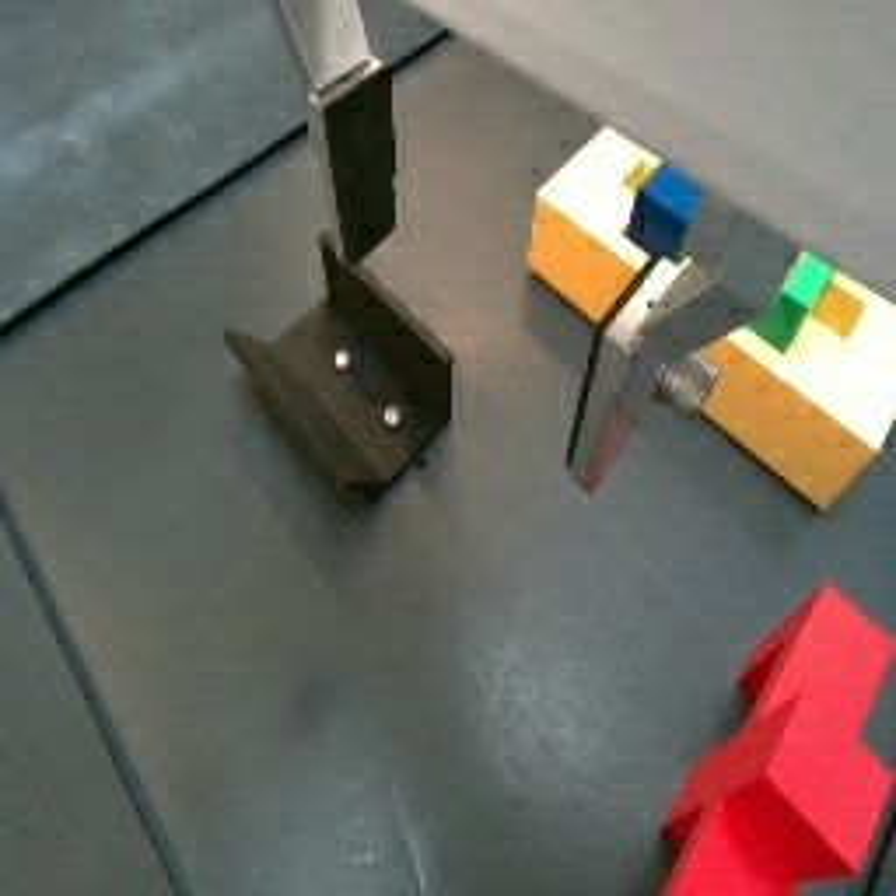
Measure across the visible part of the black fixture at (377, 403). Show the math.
Physical span ≈ 11.9 cm
Opposite edges: (298, 321), (422, 450)
Apparent span = sqrt((422 - 298)^2 + (450 - 321)^2) = 179 px
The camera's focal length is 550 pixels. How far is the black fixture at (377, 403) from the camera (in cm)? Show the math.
Distance = focal length * physical span / apparent span = 550 * 11.9 / 179 = 36.6 cm
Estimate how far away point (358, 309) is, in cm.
37.0
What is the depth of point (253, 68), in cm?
46.4
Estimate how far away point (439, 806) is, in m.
0.265
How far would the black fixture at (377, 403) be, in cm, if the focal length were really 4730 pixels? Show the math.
Distance = focal length * physical span / apparent span = 4730 * 11.9 / 179 = 314.5 cm
